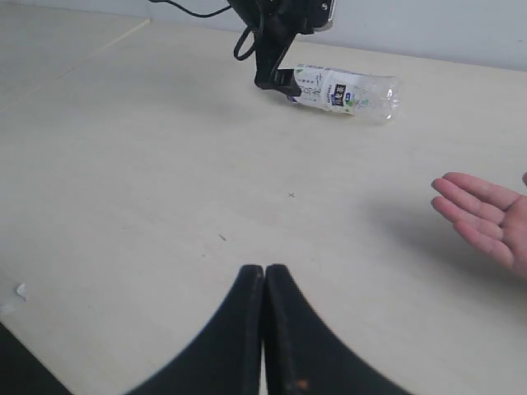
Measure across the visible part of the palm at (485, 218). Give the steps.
Real size ≈ 6.1 cm
Edge pixels: (471, 244), (504, 187)
Size in the image = √((504 - 471)² + (244 - 187)²) = 66 px
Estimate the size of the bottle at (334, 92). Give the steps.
Real size ≈ 14.2 cm
Edge pixels: (300, 88), (398, 101)
Size in the image = √((398 - 300)² + (101 - 88)²) = 99 px
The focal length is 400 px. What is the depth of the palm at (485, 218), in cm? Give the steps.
Depth = focal length · real size / size in the image = 400 · 6.1 / 66 = 37.0 cm
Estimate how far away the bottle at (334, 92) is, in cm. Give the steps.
Depth = focal length · real size / size in the image = 400 · 14.2 / 99 = 57.4 cm
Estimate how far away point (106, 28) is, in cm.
104.7
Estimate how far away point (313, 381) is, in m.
0.06
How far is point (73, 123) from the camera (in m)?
0.76
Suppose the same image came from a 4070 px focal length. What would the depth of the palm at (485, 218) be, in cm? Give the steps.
Depth = focal length · real size / size in the image = 4070 · 6.1 / 66 = 376.2 cm
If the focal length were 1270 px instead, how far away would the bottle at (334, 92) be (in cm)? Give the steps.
Depth = focal length · real size / size in the image = 1270 · 14.2 / 99 = 182.2 cm
